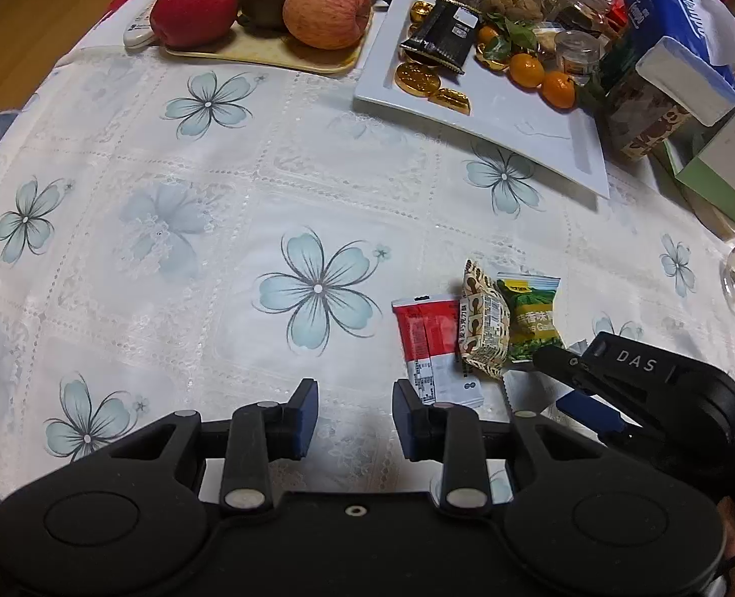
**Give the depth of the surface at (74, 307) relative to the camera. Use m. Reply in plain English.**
Along the camera's viewing axis, the surface at (74, 307) is 0.198 m out.

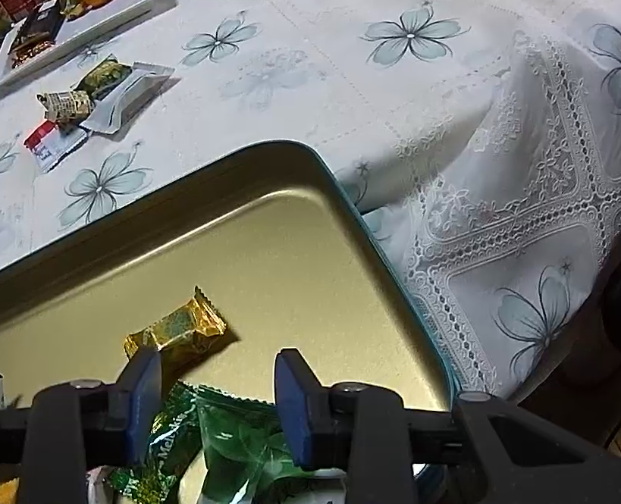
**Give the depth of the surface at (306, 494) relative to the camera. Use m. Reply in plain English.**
Along the camera's viewing axis, the surface at (306, 494) is 0.183 m out.

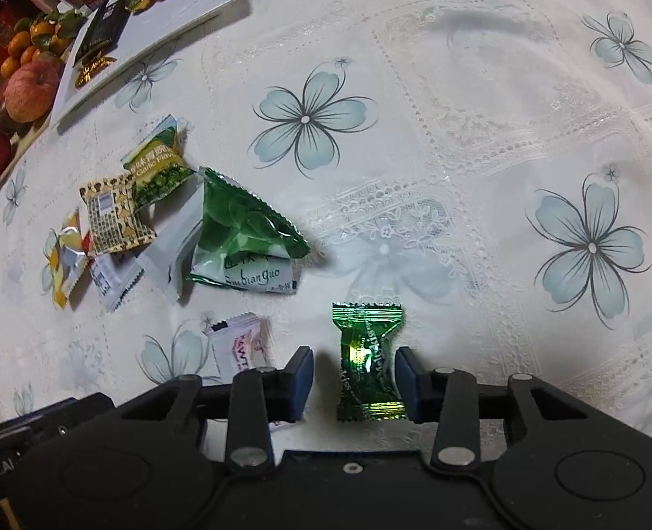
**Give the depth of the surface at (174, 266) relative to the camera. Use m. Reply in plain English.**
Along the camera's viewing axis, the surface at (174, 266) is 0.190 m out.

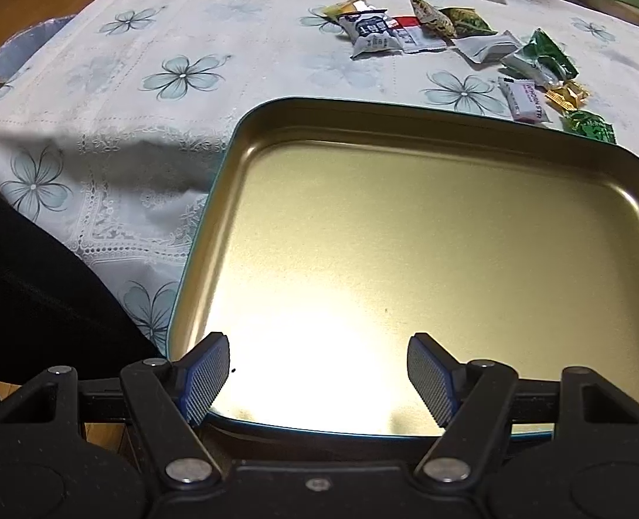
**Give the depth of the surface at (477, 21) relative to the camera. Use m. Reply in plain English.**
Along the camera's viewing axis, the surface at (477, 21) is 0.401 m out.

